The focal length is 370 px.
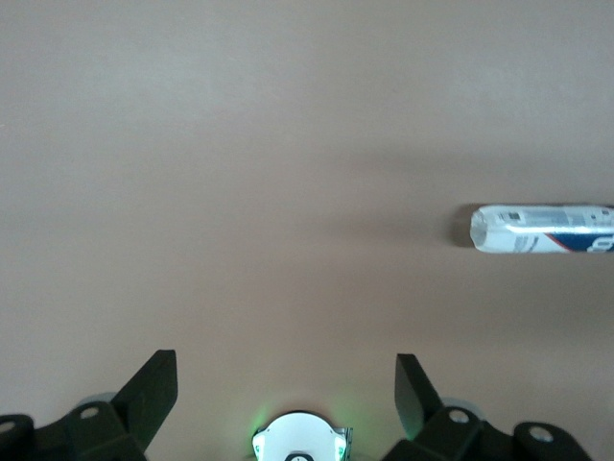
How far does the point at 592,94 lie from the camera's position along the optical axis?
22.08 inches

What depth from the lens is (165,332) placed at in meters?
0.678

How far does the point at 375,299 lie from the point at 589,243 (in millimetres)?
341

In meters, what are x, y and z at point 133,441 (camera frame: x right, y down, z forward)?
(-0.042, 0.049, 0.087)

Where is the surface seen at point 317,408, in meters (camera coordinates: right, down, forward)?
(0.014, 0.347, 0.738)

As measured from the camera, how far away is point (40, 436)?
0.101 metres

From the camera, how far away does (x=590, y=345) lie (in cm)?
70.2

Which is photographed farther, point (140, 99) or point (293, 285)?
point (293, 285)

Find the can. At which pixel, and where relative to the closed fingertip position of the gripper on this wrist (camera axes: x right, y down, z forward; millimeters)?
(542,230), offset (359, -69, 388)

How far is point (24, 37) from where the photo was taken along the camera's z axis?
52.4 cm

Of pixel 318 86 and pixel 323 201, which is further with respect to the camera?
pixel 323 201

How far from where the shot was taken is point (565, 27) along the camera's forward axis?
53.1 centimetres

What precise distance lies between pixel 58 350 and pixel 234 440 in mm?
384

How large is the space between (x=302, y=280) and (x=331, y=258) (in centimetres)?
6.4

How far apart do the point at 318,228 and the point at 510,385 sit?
1.655ft

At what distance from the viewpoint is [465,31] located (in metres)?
0.531

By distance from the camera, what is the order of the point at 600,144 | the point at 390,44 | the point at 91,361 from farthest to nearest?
1. the point at 91,361
2. the point at 600,144
3. the point at 390,44

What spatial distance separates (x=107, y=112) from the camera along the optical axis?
0.557m
